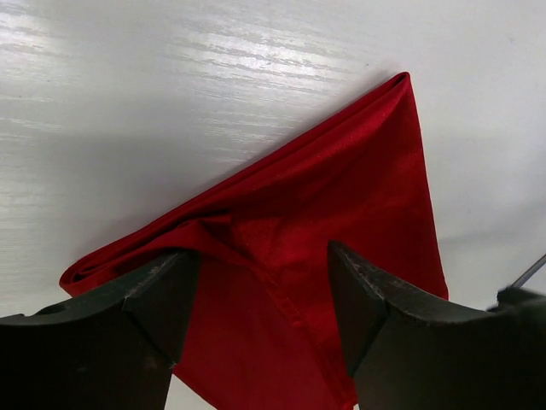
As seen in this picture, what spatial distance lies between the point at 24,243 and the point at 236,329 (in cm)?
10.5

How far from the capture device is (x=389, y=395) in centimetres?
7.7

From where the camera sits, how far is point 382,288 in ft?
0.29

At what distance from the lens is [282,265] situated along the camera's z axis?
6.92 inches

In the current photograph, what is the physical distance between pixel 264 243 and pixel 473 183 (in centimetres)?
15.3

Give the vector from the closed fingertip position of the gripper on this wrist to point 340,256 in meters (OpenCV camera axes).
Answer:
(0.030, 0.001, -0.024)

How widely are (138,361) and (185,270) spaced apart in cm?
4.7

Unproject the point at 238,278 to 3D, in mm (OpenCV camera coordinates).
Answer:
(-19, 34, 168)

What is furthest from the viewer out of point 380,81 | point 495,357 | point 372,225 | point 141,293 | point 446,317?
point 372,225

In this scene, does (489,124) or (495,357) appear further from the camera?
(489,124)

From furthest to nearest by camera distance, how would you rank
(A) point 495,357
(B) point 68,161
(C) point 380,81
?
(C) point 380,81 → (B) point 68,161 → (A) point 495,357

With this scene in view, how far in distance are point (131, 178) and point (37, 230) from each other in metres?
0.04

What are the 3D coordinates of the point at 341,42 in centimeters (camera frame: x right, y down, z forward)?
(2.9, -7.2, 14.3)

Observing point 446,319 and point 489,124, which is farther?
point 489,124

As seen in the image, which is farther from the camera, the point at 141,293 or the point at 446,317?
the point at 141,293

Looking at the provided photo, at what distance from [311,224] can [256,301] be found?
0.166ft

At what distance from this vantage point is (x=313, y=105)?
0.15 m

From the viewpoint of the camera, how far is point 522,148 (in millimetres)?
229

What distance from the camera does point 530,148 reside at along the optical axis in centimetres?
23.3

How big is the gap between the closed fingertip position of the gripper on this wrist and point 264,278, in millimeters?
32

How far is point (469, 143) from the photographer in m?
0.20

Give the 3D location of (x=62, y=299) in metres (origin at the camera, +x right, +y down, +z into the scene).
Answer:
(-0.090, 0.038, 0.140)

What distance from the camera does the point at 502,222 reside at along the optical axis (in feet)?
0.85

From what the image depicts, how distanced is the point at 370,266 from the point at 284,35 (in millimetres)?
95

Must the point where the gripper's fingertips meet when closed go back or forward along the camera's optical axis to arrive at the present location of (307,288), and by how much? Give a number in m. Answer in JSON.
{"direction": "forward", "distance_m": 0.040}

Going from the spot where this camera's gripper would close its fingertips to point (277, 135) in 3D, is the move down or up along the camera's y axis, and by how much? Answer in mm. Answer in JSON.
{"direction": "up", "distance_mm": 49}

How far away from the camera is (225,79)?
0.13m
